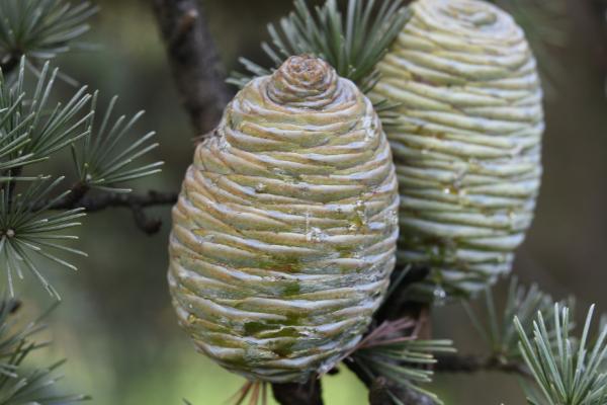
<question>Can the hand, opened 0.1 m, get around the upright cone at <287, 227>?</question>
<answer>Yes.</answer>
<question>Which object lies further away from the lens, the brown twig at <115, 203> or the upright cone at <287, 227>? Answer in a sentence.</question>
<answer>Given the brown twig at <115, 203> and the upright cone at <287, 227>, the farther one from the lens is the brown twig.</answer>
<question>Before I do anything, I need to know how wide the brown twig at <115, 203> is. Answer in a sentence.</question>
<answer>A gripper closing on the brown twig at <115, 203> needs an opening of about 0.004 m.</answer>
